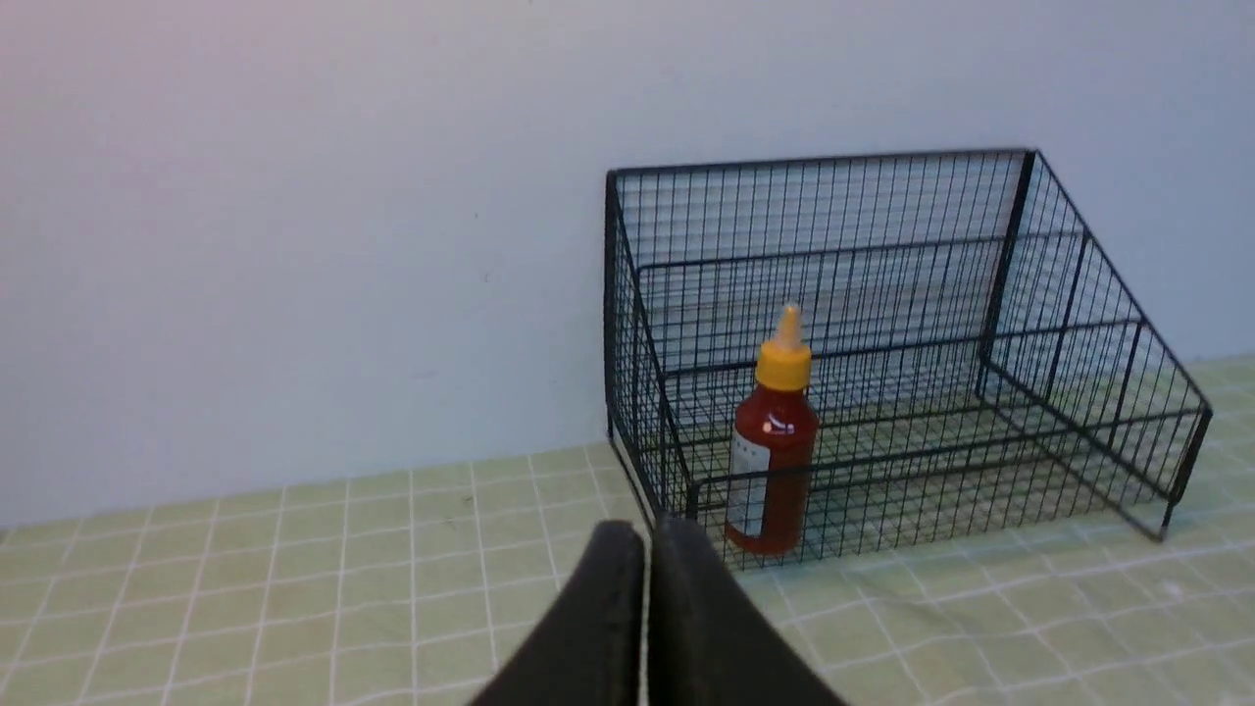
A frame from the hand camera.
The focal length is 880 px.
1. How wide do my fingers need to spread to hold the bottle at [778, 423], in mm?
49
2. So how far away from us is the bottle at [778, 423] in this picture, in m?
0.523
